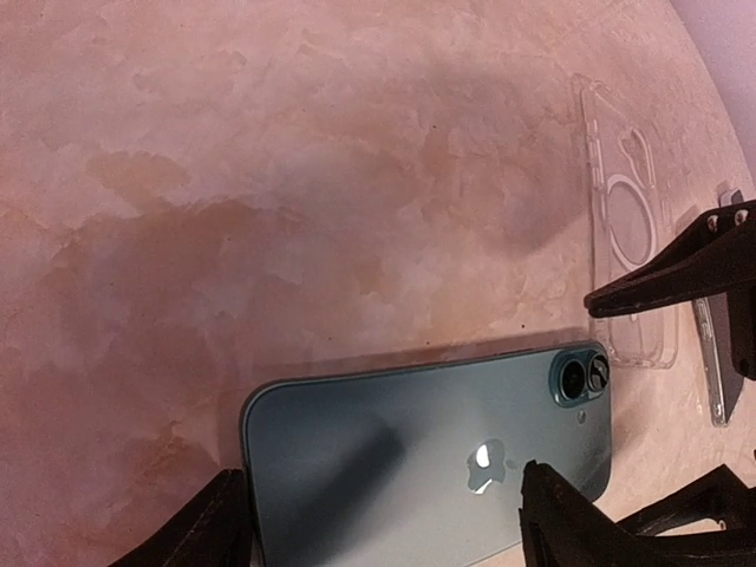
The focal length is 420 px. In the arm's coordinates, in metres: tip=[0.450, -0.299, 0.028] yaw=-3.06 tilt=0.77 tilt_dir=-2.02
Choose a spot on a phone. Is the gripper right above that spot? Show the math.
Phone: pixel (392, 467)
Going straight down, the gripper lands at: (363, 478)
Gap right in the image ≈ 0.009 m
Gap up in the image ≈ 0.002 m
Image right, in the arm's axes = (cos(yaw), sin(yaw)) = (cos(-3.06), sin(-3.06)) = (-0.997, -0.082)
Image up, in the arm's axes = (-sin(yaw), cos(yaw)) = (0.082, -0.997)
Move = gap right · image right + gap up · image up = 0.009 · (-0.997, -0.082) + 0.002 · (0.082, -0.997) = (-0.009, -0.003) m
New position = tip + move = (0.450, -0.299) + (-0.009, -0.003) = (0.441, -0.302) m
Length of the move = √((-0.009)² + (-0.003)²) = 0.009 m
Lined up (within 0.02 m)? 0.009 < 0.02, so yes
